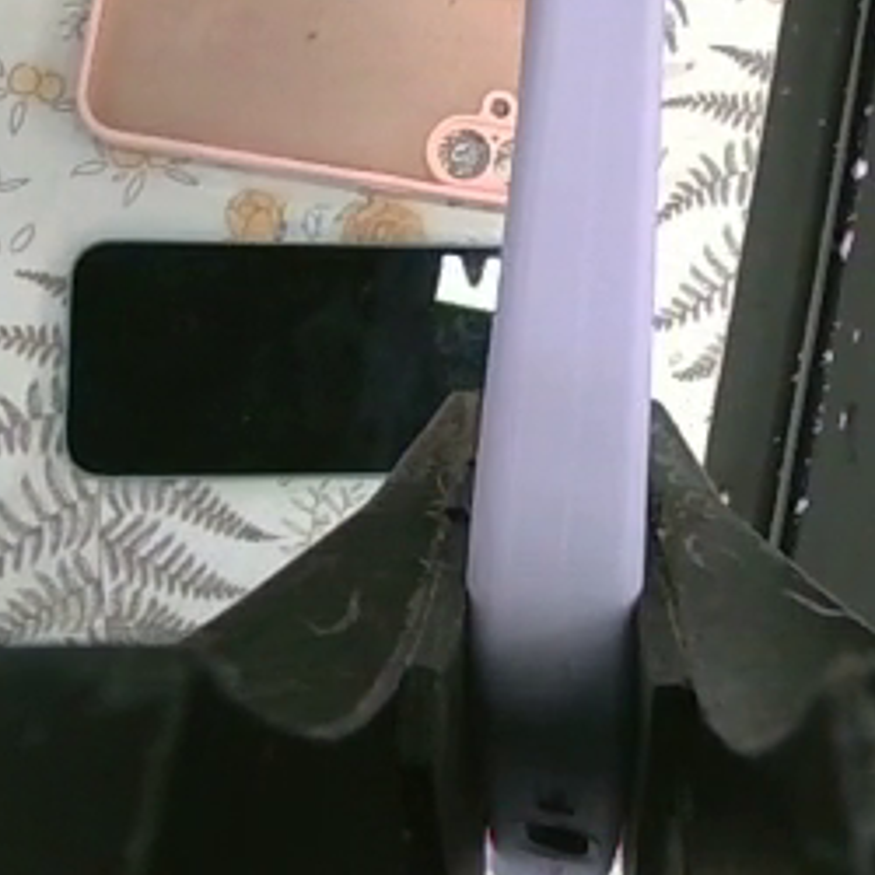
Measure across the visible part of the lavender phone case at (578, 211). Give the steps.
Actual size: about 1.1 cm
Opposite edges: (508, 209), (651, 215)
Size in pixels = sqrt((651 - 508)^2 + (215 - 209)^2) = 143 px
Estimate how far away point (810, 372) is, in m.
0.452
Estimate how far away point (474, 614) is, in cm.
9.0
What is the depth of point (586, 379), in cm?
9.6
